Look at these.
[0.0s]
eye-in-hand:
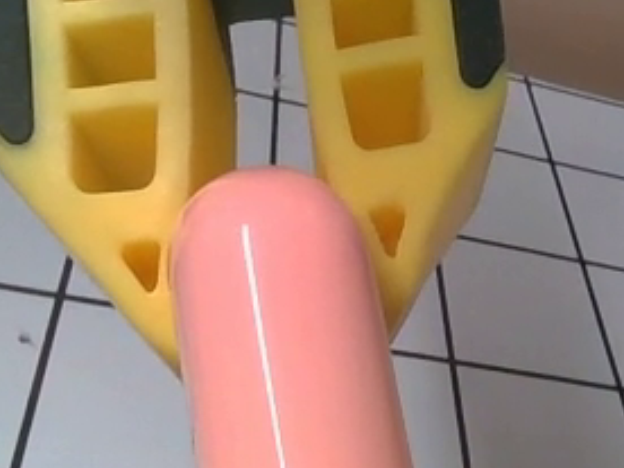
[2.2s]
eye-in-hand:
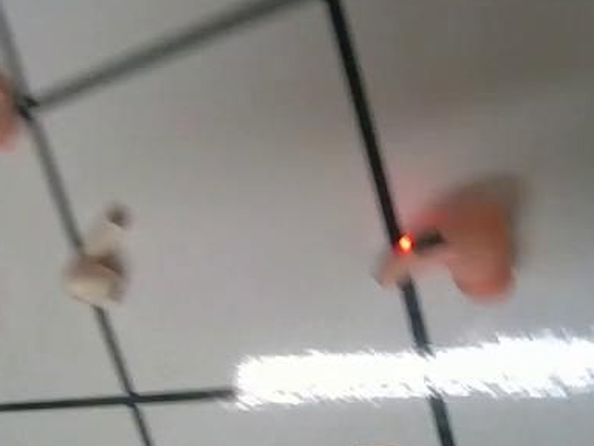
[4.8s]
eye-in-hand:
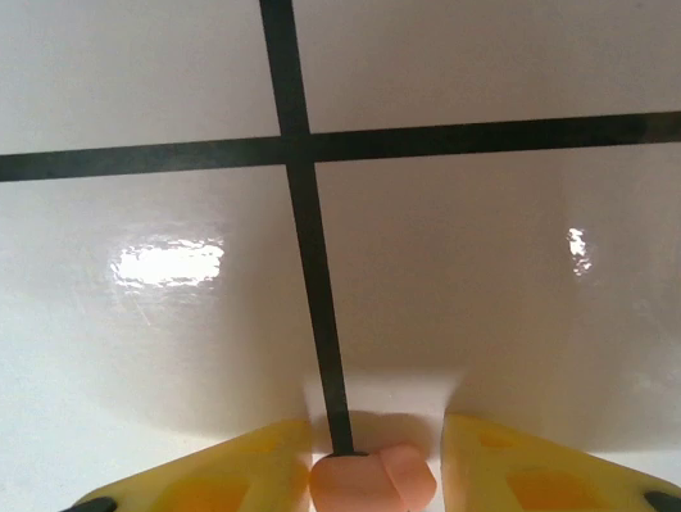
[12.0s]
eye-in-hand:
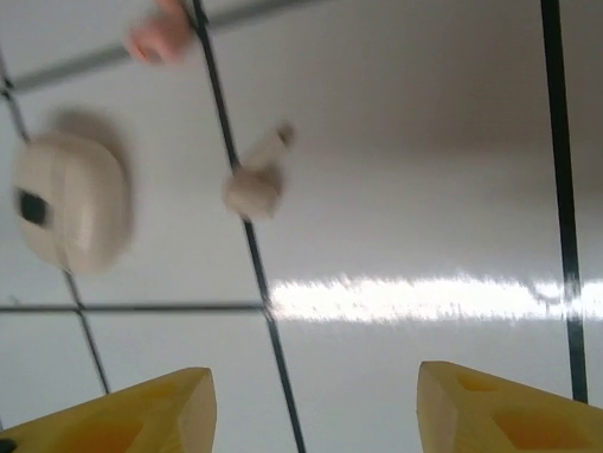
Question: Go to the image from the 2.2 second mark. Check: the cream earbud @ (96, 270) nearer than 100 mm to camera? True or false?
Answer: false

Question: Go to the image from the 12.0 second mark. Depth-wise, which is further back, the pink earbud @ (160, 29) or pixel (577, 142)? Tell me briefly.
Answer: The more distant is the pink earbud @ (160, 29).

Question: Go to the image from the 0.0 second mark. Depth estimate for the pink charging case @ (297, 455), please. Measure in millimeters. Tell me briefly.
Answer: Around 82 mm.

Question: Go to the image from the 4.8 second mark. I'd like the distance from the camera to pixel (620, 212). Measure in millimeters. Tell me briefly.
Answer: That's 68 mm.

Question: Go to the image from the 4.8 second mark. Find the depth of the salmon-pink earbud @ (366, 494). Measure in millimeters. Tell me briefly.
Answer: Its depth is about 90 mm.

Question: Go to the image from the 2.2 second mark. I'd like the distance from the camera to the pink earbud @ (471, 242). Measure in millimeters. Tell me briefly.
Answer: About 137 mm from the camera.

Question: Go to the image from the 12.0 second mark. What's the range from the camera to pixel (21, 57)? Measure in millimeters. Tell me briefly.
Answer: 185 mm from the camera.

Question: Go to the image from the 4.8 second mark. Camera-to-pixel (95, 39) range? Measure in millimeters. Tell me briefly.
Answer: Close to 64 mm.

